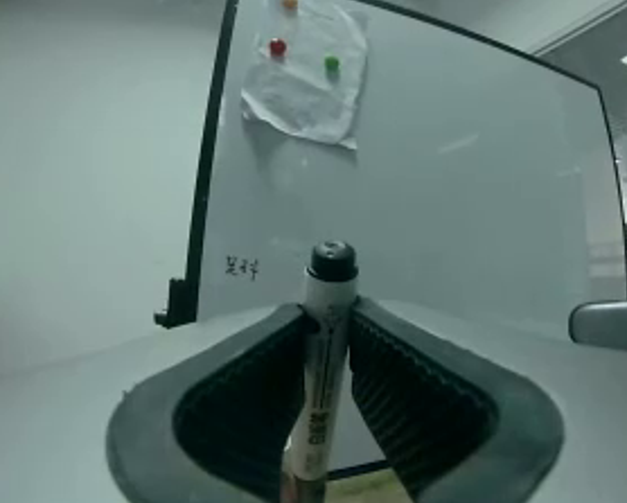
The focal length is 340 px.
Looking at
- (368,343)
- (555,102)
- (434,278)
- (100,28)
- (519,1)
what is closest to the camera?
(368,343)

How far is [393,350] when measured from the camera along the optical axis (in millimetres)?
92

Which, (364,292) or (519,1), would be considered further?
(519,1)

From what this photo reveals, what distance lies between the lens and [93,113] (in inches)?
72.84

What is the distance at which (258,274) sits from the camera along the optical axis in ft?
1.656

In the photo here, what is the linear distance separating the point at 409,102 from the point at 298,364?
595mm

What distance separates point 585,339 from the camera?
15.7 cm

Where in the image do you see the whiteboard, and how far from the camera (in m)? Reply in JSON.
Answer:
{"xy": [402, 172], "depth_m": 0.580}

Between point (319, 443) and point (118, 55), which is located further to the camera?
point (118, 55)

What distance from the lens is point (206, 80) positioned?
2.117 metres

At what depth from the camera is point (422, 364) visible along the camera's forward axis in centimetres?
8.1

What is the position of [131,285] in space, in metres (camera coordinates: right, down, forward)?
(-1.081, 0.247, 1.994)

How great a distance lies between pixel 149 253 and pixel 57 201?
0.649 meters

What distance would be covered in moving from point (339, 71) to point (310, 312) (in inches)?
21.36

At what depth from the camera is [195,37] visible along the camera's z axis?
206.3 cm

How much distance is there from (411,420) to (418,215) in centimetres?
53.6

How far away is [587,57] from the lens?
1386mm

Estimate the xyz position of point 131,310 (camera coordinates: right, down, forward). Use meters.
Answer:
(-1.075, 0.395, 1.998)
